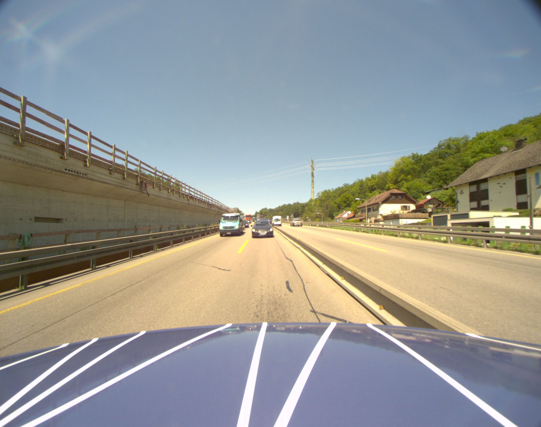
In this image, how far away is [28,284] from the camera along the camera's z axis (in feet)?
16.7

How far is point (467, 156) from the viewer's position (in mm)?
68717

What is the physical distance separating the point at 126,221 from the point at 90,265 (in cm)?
761

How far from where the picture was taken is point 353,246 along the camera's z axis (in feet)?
38.1

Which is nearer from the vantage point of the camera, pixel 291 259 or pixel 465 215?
pixel 291 259

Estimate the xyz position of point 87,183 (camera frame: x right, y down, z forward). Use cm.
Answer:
(-898, -147, 974)

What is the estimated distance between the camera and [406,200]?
52.6m

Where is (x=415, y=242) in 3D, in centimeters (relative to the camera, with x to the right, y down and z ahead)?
(875, 179, 1249)

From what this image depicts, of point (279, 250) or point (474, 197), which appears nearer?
point (279, 250)

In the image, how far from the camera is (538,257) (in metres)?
7.69

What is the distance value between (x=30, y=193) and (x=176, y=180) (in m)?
12.1

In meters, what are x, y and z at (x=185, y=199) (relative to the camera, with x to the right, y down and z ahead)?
(-9.69, -1.54, 22.72)

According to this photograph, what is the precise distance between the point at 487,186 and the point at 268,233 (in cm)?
3857

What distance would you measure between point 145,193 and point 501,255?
1956 cm

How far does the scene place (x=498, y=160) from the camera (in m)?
34.8

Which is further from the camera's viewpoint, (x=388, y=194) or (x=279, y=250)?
(x=388, y=194)

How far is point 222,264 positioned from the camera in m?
7.65

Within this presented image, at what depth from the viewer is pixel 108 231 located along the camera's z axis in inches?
404

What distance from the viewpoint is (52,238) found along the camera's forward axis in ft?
24.3

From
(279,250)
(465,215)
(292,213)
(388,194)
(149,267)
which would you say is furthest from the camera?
(292,213)

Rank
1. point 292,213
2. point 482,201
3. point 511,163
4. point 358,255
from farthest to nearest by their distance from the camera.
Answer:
point 292,213 > point 482,201 > point 511,163 > point 358,255

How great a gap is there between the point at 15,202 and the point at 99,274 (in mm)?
4927

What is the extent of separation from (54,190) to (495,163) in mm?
53480
